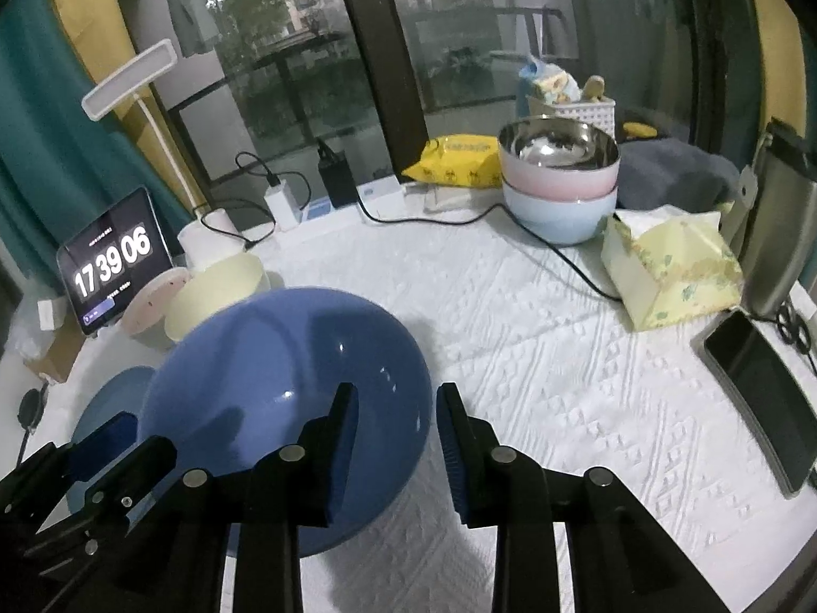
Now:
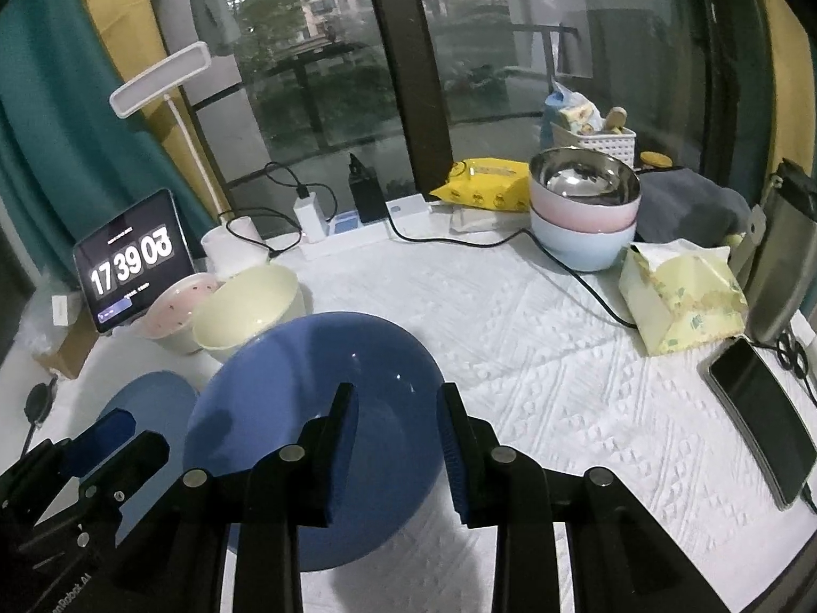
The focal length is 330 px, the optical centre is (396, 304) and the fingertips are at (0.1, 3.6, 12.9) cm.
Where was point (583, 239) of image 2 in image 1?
[560, 210]
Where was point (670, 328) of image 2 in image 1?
[657, 299]
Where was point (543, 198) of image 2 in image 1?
[515, 169]
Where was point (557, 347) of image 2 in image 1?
[534, 324]
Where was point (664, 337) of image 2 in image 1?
[651, 309]
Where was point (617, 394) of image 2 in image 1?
[601, 373]
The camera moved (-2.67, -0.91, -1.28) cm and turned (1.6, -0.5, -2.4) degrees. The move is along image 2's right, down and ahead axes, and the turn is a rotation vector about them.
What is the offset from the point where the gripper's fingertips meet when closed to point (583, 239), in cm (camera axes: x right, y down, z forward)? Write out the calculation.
Same point in image 1: (560, 210)
Lens distortion: too large to triangulate
Estimated depth ≈ 25.7 cm
Right of the camera ≈ 16.7 cm
Down from the camera ≈ -5.8 cm
From the fingertips = (right, down, depth) - fingertips = (16.7, -5.8, 25.7) - (0.1, 3.6, 12.9) = (16.6, -9.4, 12.8) cm
Between the fingers? no
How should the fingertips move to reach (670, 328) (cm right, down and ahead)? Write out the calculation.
Same point in image 1: (657, 299)
Lens distortion: too large to triangulate
Estimated depth ≈ 18.7 cm
Right of the camera ≈ 21.0 cm
Down from the camera ≈ 1.8 cm
From the fingertips = (right, down, depth) - fingertips = (21.0, 1.8, 18.7) - (0.1, 3.6, 12.9) = (20.9, -1.8, 5.8) cm
Between the fingers? no
